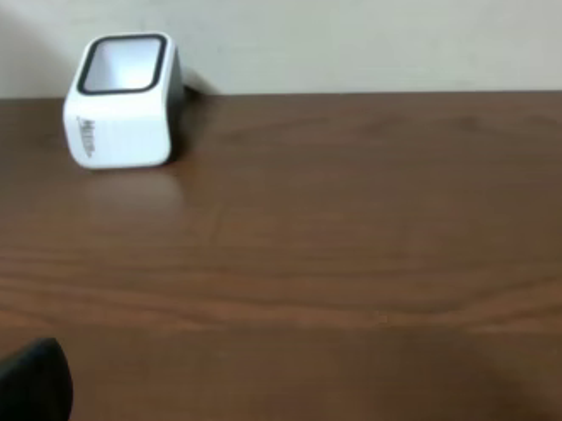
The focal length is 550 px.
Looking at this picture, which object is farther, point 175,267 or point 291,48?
point 291,48

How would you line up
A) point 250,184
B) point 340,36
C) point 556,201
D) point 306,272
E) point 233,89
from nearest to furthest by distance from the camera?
point 306,272
point 556,201
point 250,184
point 340,36
point 233,89

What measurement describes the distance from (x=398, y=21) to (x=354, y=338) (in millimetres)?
352

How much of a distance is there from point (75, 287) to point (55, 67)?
348mm

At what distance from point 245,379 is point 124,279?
12.3cm

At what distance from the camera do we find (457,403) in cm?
27.2

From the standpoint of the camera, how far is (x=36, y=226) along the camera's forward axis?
0.438 meters

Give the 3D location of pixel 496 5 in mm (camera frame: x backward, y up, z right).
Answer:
(-511, 200, 211)

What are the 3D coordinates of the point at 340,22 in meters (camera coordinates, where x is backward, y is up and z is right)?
(-0.546, 0.190, 0.061)

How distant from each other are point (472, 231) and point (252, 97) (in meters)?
0.311

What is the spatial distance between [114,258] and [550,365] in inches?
11.21

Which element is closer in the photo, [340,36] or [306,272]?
[306,272]

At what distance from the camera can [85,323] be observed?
13.68 inches

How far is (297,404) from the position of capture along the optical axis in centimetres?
28.2

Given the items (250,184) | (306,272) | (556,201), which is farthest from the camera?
(250,184)

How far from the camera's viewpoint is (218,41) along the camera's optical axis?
580 mm

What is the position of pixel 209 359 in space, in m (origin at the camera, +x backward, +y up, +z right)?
(-0.313, -0.081, -0.038)

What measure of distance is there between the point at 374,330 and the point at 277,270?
0.264ft

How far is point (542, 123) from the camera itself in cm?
49.8

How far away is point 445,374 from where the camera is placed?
0.937 feet

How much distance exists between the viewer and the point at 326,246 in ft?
1.251

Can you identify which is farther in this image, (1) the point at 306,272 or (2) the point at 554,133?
(2) the point at 554,133

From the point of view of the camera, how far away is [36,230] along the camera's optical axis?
1.429ft
